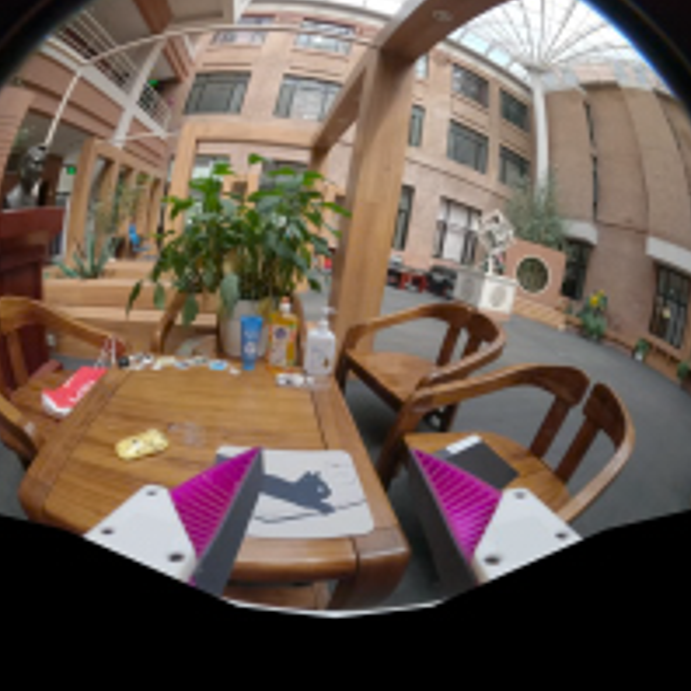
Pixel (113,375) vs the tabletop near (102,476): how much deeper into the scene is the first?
About 0.30 m.
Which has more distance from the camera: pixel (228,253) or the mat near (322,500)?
Pixel (228,253).
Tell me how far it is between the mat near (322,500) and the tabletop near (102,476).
About 0.39 m.
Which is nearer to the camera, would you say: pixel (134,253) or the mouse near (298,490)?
The mouse near (298,490).
